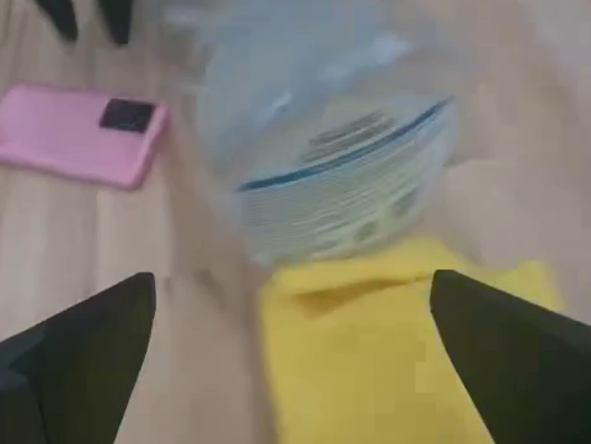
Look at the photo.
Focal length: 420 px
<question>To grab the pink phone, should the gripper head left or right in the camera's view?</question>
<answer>left</answer>
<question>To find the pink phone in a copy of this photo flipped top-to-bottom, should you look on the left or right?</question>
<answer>left</answer>
